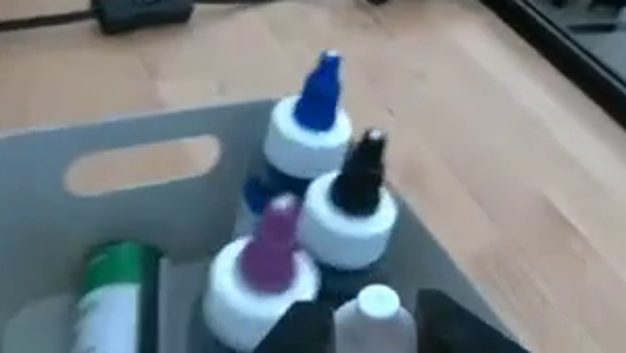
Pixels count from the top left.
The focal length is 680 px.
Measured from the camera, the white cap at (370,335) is 9.6 centimetres away.
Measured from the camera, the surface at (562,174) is 41.0 centimetres away.
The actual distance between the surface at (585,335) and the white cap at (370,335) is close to 25.7 centimetres.
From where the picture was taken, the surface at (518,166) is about 40.7 centimetres away.
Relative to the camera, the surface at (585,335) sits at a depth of 31.7 centimetres.
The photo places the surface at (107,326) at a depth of 21.7 centimetres.
